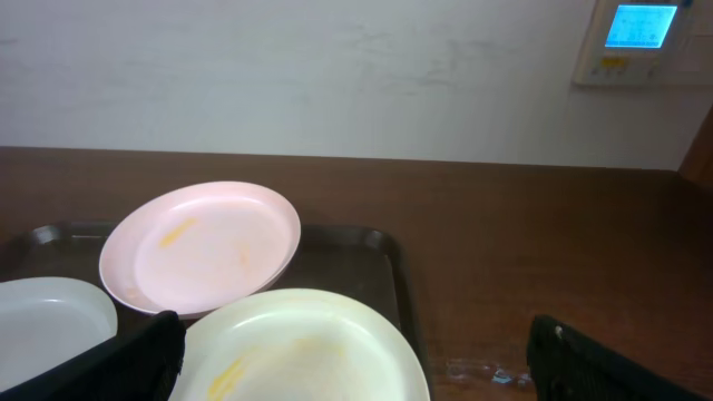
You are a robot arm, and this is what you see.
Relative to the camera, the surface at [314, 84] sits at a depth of 22.6 inches.
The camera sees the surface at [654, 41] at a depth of 20.9 inches.
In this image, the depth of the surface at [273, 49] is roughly 21.6 inches.
